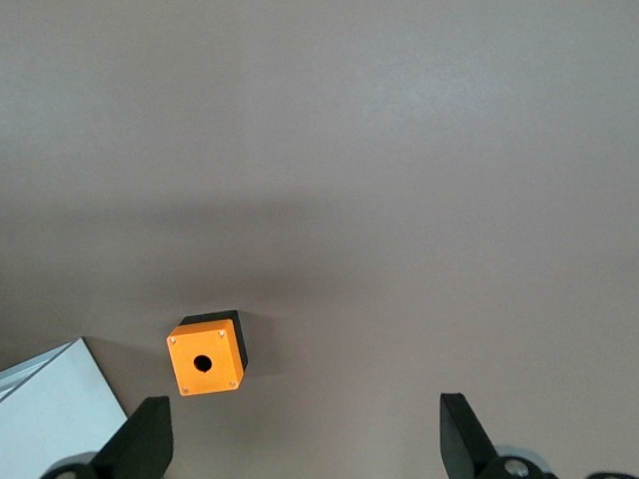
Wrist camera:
The distance from the camera to the spot at pixel (41, 268) is 23.3in.
The estimated depth of the spot at pixel (352, 196) from the camera is 21.6in.
The camera's distance to the spot at pixel (221, 80) comes out to 20.8in.
A straight line from the spot at pixel (352, 196) to the spot at pixel (501, 373) would be 12.0in long.
